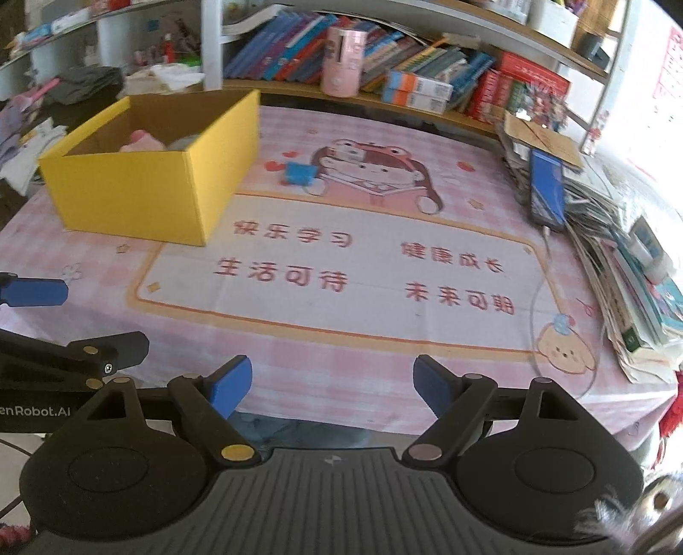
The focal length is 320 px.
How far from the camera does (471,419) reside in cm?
6.7

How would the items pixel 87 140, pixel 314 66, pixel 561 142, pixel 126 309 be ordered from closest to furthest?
1. pixel 126 309
2. pixel 87 140
3. pixel 561 142
4. pixel 314 66

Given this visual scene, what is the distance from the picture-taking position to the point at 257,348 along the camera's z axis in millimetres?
266

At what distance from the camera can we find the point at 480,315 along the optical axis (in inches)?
12.49

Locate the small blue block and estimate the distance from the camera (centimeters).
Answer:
(300, 173), 43.2 centimeters

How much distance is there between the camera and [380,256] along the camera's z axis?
0.35m

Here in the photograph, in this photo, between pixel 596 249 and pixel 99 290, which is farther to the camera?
pixel 596 249

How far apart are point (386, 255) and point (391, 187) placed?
152 mm

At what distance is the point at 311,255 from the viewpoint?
344mm

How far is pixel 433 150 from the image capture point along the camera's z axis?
57.8cm

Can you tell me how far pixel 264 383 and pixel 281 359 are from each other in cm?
2.7

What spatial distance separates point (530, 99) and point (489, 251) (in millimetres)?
496

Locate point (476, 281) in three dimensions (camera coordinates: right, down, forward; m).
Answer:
(0.172, -0.003, 0.349)

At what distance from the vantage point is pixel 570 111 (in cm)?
58.0

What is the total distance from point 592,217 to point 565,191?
3.61 inches

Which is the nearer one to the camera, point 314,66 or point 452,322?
point 452,322

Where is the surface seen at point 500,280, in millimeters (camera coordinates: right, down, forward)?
(209, -6, 356)

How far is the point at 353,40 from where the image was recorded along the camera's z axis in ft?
1.69
